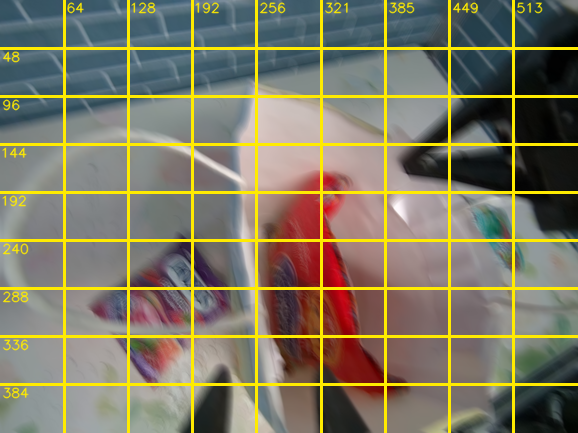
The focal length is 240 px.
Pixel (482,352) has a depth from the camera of 178 millimetres.
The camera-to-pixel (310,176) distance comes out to 256 millimetres.
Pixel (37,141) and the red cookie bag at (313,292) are 549 millimetres apart.
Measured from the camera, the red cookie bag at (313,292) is 235 millimetres away.
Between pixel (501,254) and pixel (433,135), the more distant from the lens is pixel (501,254).
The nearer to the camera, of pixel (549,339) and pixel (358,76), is pixel (549,339).
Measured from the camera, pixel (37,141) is 417 millimetres away.
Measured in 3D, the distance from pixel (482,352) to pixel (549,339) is 436 millimetres.
